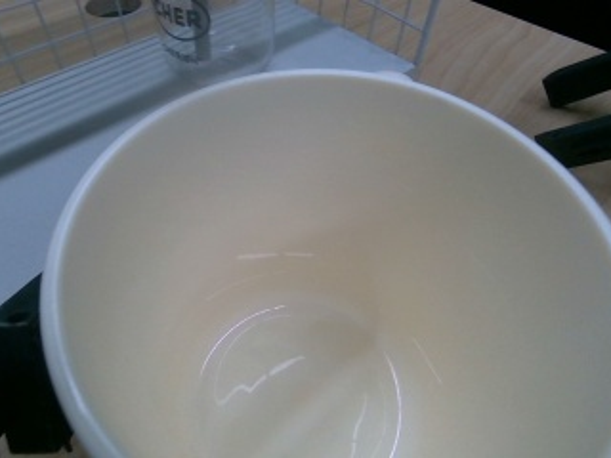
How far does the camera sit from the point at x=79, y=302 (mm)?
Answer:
approximately 66 mm
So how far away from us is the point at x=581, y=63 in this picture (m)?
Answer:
approximately 0.280 m
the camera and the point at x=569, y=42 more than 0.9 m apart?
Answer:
no
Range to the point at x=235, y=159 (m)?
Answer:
approximately 0.100 m
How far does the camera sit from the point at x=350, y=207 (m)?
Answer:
approximately 0.120 m
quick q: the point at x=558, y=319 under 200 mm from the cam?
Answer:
yes
